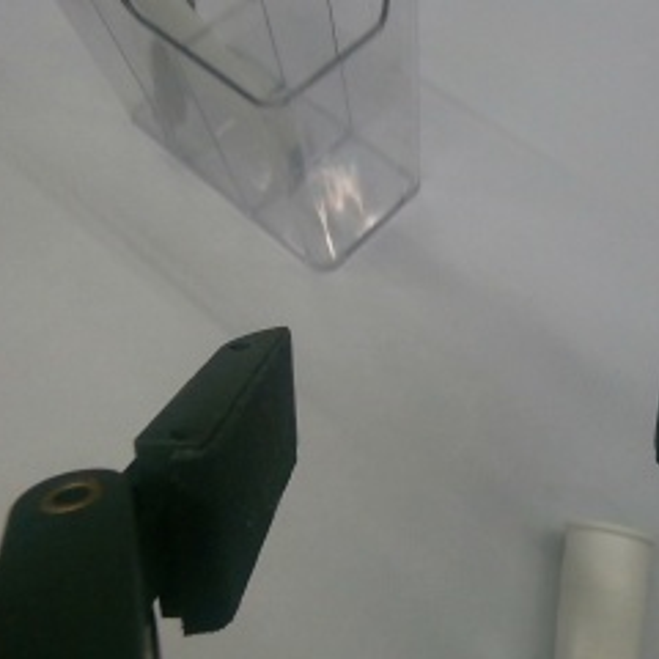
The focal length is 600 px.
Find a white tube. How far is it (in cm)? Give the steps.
Pixel: (608, 550)
Edge pixels: (562, 589), (644, 597)
Size in the image = √((644 − 562)² + (597 − 589)²) = 82 px
Physical size ≈ 2.2 cm
Distance = focal length × physical size / size in the image = 600 × 2.2 / 82 = 16.1 cm
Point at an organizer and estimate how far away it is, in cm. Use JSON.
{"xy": [311, 168], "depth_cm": 17.9}
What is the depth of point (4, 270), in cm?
23.4
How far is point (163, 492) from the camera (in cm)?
6.5
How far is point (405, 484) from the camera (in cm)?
19.9
